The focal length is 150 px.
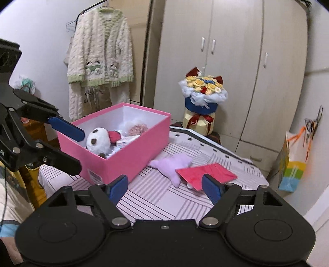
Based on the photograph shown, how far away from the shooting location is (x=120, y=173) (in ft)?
1.030

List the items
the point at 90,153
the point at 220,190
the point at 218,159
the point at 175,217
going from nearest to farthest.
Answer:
the point at 220,190 → the point at 90,153 → the point at 175,217 → the point at 218,159

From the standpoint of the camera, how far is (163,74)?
1052mm

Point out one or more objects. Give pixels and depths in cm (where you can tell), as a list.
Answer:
- lilac plush toy (173,164): 40.0 cm
- wardrobe (236,62): 80.5 cm
- cream knitted cardigan (101,51): 90.6 cm
- pink box (128,156): 32.0 cm
- flower bouquet (204,90): 74.3 cm
- red envelope (206,170)

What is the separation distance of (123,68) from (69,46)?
75.7 cm

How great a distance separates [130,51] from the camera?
1078 millimetres

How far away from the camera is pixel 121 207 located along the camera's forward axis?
300 mm

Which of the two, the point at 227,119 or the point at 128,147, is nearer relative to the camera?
the point at 128,147

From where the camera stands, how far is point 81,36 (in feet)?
2.445

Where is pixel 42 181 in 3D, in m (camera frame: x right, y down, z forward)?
(-0.360, 0.112, 0.339)

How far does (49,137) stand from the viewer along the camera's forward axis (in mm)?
1377

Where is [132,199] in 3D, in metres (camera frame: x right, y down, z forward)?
(-0.073, 0.126, 0.326)

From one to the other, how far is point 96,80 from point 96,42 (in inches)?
11.73

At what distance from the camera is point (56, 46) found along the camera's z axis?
3.265 ft

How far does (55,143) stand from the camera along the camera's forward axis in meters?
1.435

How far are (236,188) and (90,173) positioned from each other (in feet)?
0.995

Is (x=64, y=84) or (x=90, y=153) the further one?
(x=64, y=84)

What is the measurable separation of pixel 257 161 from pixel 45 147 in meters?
1.234
